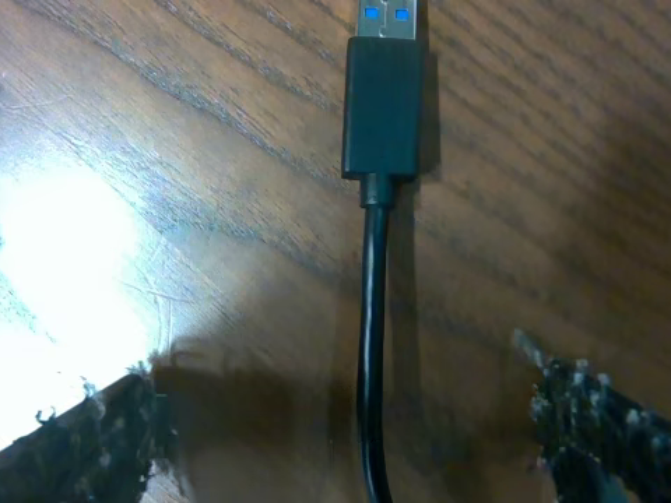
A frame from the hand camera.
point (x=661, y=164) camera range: 9.6 centimetres
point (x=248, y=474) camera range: 10.1 centimetres
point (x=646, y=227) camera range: 9.6 centimetres
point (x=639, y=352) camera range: 9.8 centimetres
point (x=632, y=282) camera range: 9.7 centimetres
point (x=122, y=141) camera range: 9.7 centimetres
